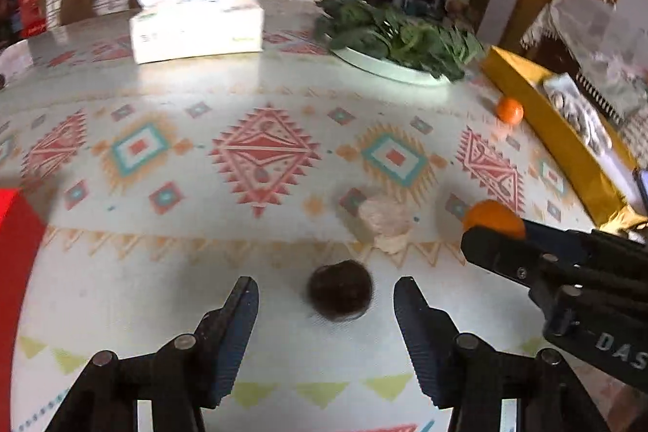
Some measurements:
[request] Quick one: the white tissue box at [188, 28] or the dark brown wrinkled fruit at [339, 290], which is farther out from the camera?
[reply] The white tissue box.
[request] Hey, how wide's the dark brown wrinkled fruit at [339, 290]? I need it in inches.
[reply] Approximately 1.1 inches.
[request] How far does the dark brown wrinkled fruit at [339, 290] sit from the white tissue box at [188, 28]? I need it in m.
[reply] Approximately 0.280 meters.
